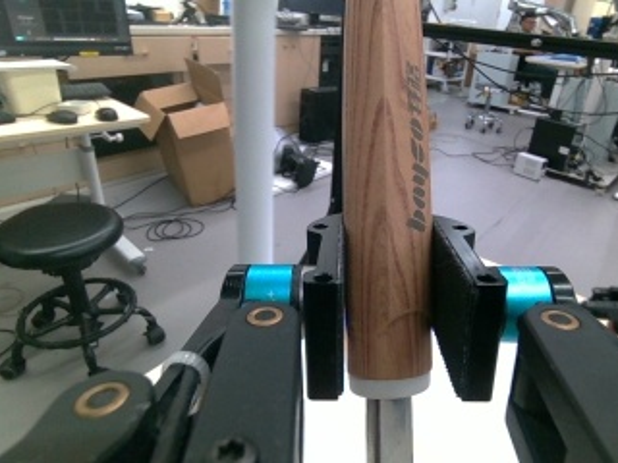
the spot at pixel (306, 39) camera depth	10.5 feet
the spot at pixel (483, 62) depth from viewpoint	14.7 feet
measured distance the spot at pixel (373, 276) to the spot at pixel (136, 274)	6.0 feet
the spot at pixel (136, 274) distance to camera	5.8 feet
distance the spot at pixel (483, 62) to the spot at pixel (211, 62)	10.6 feet
point-to-point distance the spot at pixel (408, 321)–the spot at pixel (306, 39)	11.3 feet
closer one (the spot at pixel (360, 423), the spot at pixel (211, 62))	The spot at pixel (360, 423)
